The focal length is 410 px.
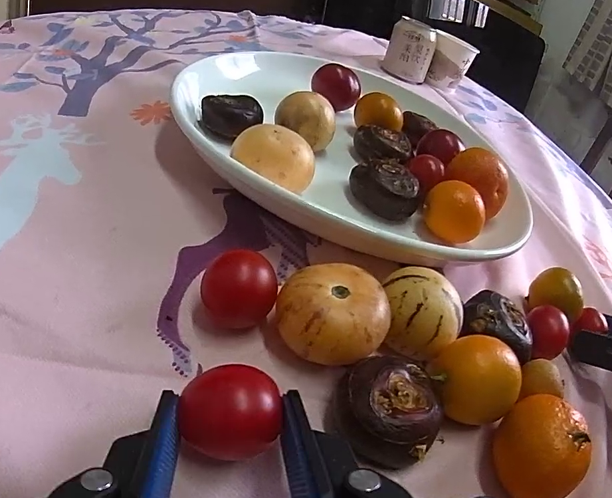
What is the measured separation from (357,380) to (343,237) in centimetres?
7.1

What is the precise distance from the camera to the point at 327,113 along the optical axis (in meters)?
0.25

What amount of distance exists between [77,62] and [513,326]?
16.58 inches

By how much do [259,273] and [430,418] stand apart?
0.264 feet

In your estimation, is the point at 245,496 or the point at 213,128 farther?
the point at 213,128

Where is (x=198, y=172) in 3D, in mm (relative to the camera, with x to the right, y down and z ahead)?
(-59, -44, 223)

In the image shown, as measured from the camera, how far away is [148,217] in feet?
0.61

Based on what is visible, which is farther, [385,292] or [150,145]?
[150,145]

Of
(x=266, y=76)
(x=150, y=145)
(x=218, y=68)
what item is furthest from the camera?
(x=266, y=76)

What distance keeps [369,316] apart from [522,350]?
0.288 ft

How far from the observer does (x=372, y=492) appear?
0.07 m

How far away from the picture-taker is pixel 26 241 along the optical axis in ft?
0.50

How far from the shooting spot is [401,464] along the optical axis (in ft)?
0.40

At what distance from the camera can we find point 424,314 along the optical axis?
155 mm

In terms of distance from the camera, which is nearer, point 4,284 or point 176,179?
point 4,284

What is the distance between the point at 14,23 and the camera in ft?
1.39

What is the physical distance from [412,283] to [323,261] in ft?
0.16

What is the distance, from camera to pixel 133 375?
12.7 centimetres

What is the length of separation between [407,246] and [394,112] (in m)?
0.16

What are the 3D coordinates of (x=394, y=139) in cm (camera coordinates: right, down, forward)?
(6.2, -7.5, 27.0)

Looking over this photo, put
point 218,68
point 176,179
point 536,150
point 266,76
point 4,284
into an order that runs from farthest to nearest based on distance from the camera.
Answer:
point 536,150 → point 266,76 → point 218,68 → point 176,179 → point 4,284

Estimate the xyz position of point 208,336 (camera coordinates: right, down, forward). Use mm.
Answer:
(-37, 33, 150)

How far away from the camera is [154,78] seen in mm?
319
